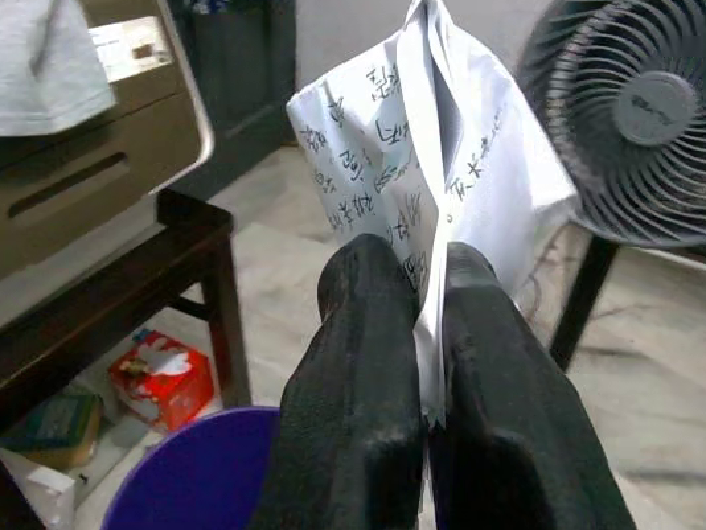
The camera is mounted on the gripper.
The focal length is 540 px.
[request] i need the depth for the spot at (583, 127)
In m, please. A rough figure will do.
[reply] 0.49 m
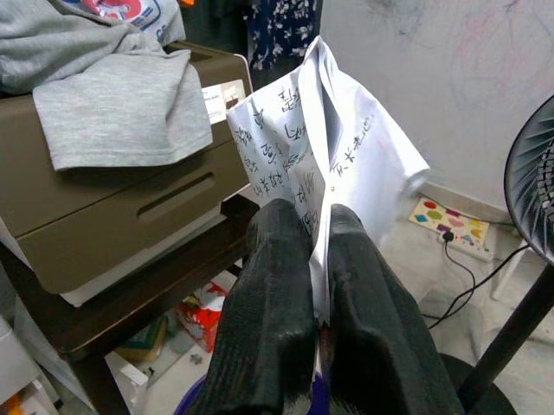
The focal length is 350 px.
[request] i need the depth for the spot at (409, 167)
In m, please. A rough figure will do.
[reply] 0.08 m
